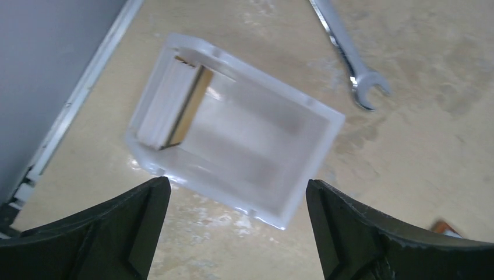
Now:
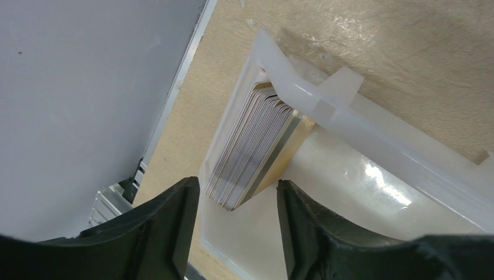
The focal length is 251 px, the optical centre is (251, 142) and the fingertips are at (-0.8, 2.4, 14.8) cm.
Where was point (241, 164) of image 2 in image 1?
[167, 108]
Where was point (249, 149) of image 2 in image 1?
[172, 96]
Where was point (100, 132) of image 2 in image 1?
out of view
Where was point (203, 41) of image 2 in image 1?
[119, 46]
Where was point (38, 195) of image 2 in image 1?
out of view
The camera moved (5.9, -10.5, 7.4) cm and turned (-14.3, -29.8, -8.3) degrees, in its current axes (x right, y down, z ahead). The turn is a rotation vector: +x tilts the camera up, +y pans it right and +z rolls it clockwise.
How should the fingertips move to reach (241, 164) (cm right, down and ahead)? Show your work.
Same point in image 1: (167, 108)
Lens distortion: small
Corrected for the turn = (167, 108) rotated by (14.3, 29.8, 8.3) degrees = (311, 39)
Shift in y = 39 − 164 = -125 px
Pixels from centre = 39 − 142 = -103 px
Depth = (focal length × move down − pixels from centre × move ahead) ÷ shift = (251 × (-10.5) − (-103) × 7.4) ÷ (-125) = (-2635.5 − (-762.2)) ÷ (-125) = -1873.3 ÷ (-125) = 15.0 cm
Right of the camera = (x − centre x) × depth ÷ focal length = (241 − 251) × 15.0 ÷ 251 = -0.6 cm
Down from the camera = (y − centre y) × depth ÷ focal length = (164 − 142) × 15.0 ÷ 251 = 1.3 cm
From the fingertips = (right, down, depth) − fingertips = (-0.6, 1.3, 15.0) − (-0.8, 2.4, 14.8) = (0.2, -1.1, 0.2) cm
Between the fingers? maybe
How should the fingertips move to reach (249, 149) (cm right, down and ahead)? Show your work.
Same point in image 1: (172, 96)
Lens distortion: small
Corrected for the turn = (172, 96) rotated by (14.3, 29.8, 8.3) degrees = (318, 25)
Shift in y = 25 − 149 = -124 px
Pixels from centre = 25 − 142 = -117 px
Depth = (focal length × move down − pixels from centre × move ahead) ÷ shift = (251 × (-10.5) − (-117) × 7.4) ÷ (-124) = (-2635.5 − (-865.8)) ÷ (-124) = -1769.7 ÷ (-124) = 14.3 cm
Right of the camera = (x − centre x) × depth ÷ focal length = (249 − 251) × 14.3 ÷ 251 = -0.1 cm
Down from the camera = (y − centre y) × depth ÷ focal length = (149 − 142) × 14.3 ÷ 251 = 0.4 cm
From the fingertips = (right, down, depth) − fingertips = (-0.1, 0.4, 14.3) − (-0.8, 2.4, 14.8) = (0.7, -2.0, -0.5) cm
Between the fingers? maybe
